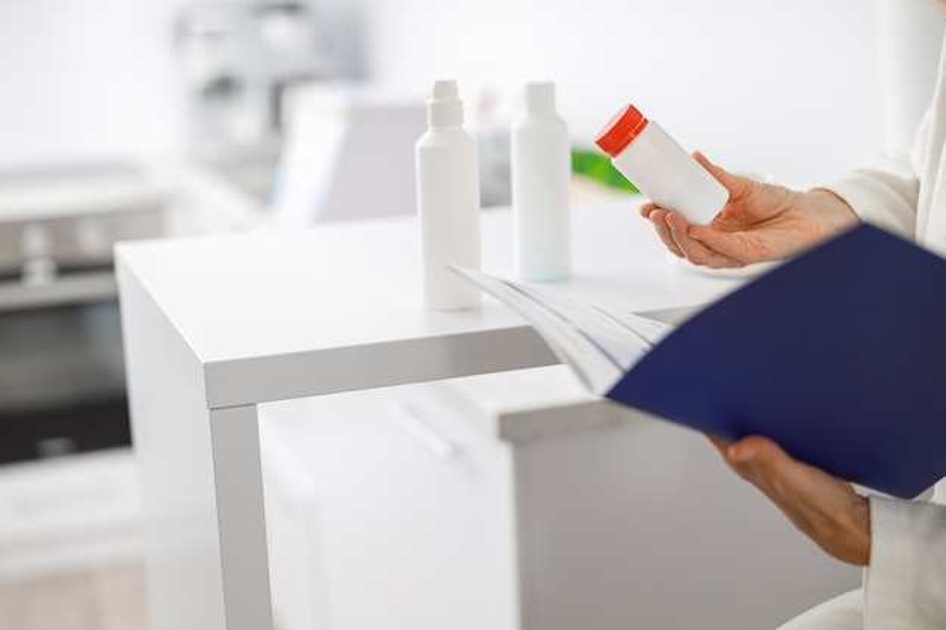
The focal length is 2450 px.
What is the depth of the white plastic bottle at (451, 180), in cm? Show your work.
Edges: (443, 79), (453, 310)
Real size ≈ 19.7 cm
Size in the image = √((453 − 443)² + (310 − 79)²) = 231 px
Depth = focal length × real size ÷ size in the image = 2450 × 19.7 ÷ 231 = 208.9 cm
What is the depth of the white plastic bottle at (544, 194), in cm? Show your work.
Edges: (542, 81), (542, 282)
Real size ≈ 17.8 cm
Size in the image = 282 − 81 = 201 px
Depth = focal length × real size ÷ size in the image = 2450 × 17.8 ÷ 201 = 217.0 cm
